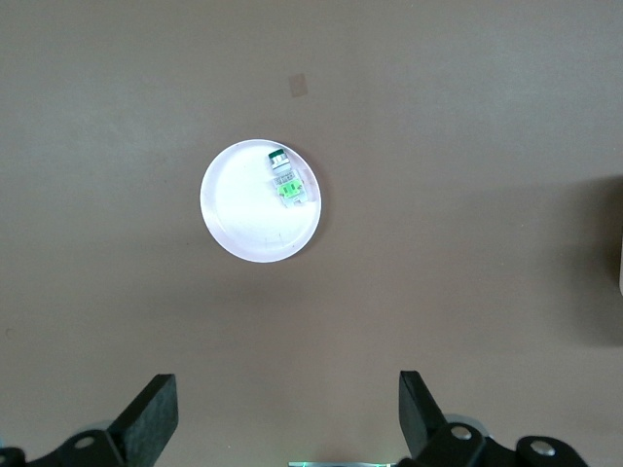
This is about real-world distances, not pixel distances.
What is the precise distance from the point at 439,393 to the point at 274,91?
53.8 cm

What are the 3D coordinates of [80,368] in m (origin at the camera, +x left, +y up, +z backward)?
(0.435, -0.243, -0.695)

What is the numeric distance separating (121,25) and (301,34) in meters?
0.27

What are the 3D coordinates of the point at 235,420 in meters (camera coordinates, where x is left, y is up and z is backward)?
(0.143, -0.331, -0.678)

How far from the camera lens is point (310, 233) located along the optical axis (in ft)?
1.86

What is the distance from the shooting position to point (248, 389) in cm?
65.9

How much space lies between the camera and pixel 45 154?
1.989 feet

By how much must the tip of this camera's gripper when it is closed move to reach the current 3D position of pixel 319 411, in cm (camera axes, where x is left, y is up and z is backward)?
(-1.9, -23.8, -48.6)

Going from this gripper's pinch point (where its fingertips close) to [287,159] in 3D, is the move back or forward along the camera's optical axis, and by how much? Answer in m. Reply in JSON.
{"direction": "forward", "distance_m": 0.375}

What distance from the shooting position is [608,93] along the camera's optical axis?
0.49 meters

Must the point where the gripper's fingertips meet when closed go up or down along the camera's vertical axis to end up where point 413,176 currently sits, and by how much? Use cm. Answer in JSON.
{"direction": "up", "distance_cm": 15.0}

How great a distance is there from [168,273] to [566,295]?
62.0 centimetres

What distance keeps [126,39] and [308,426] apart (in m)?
0.69

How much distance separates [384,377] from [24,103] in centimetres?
72.5

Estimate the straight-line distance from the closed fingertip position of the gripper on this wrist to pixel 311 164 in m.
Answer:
0.43

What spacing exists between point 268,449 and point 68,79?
702 mm

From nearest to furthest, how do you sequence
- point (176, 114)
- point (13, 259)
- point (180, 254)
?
point (176, 114) → point (180, 254) → point (13, 259)

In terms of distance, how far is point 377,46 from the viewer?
0.51 metres

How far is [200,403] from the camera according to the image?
679 millimetres

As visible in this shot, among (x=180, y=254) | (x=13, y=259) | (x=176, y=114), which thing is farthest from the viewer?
(x=13, y=259)

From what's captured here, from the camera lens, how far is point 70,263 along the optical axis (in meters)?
0.65

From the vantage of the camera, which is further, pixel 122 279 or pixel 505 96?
pixel 122 279

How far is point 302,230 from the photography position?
57.7 centimetres

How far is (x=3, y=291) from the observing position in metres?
0.68

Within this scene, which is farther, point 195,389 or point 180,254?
point 195,389

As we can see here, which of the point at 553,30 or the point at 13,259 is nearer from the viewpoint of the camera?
the point at 553,30

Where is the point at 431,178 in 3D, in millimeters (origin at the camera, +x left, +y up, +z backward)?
(-168, 85, -540)
